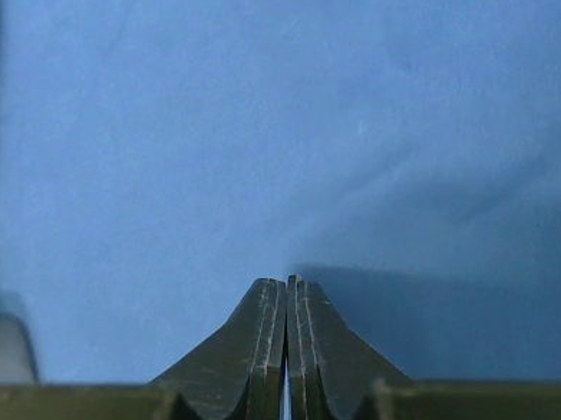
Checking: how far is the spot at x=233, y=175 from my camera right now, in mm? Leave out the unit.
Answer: 176
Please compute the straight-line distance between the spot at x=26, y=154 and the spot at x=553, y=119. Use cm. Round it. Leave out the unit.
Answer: 18
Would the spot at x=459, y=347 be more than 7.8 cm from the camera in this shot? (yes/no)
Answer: Yes.
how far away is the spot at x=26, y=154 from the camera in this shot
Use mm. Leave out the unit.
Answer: 218
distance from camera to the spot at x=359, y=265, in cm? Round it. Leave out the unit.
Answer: 16
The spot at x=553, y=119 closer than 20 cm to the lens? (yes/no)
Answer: Yes.
